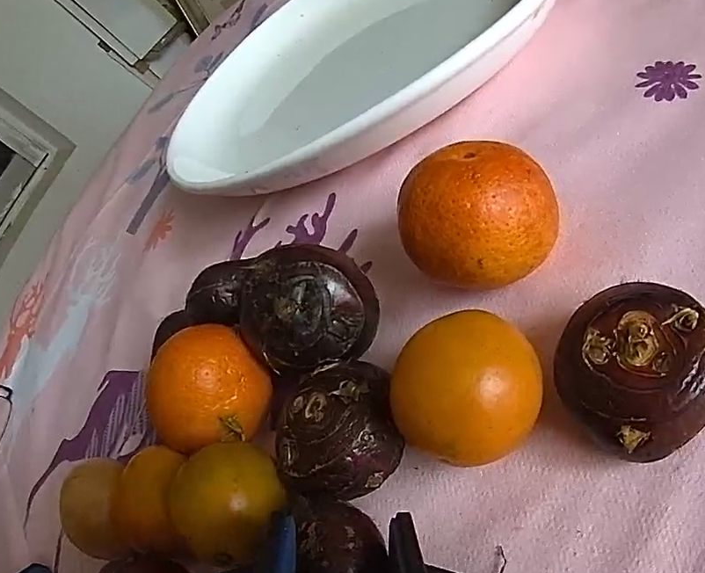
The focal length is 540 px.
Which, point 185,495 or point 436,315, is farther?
point 436,315

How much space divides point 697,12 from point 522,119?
10.1 centimetres

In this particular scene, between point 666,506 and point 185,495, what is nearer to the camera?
point 666,506

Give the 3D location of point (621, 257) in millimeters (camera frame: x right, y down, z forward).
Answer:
(76, -11, 141)

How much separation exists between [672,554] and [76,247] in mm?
481

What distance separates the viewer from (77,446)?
0.885 feet

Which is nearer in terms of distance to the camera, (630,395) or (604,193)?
(630,395)

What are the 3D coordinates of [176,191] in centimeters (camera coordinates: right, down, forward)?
(-12.3, -7.1, 36.8)

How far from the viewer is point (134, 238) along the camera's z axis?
376 mm

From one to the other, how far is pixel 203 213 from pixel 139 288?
0.201ft

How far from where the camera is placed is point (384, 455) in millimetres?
135

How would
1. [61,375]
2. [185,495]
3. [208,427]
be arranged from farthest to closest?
[61,375]
[208,427]
[185,495]

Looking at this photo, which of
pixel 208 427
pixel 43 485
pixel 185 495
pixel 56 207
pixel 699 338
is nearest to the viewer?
pixel 699 338

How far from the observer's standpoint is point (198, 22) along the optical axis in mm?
1391

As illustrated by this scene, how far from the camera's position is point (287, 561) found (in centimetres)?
9.4

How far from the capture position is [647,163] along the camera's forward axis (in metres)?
0.152

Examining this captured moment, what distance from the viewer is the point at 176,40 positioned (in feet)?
4.783

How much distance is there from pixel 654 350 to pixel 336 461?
0.272ft

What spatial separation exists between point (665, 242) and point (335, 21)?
0.306 metres

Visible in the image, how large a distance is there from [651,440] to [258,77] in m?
0.350

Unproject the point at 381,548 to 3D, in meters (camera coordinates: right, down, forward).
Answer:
(0.007, 0.061, 0.115)

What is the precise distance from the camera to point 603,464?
0.112 metres

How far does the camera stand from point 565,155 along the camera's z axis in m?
0.175
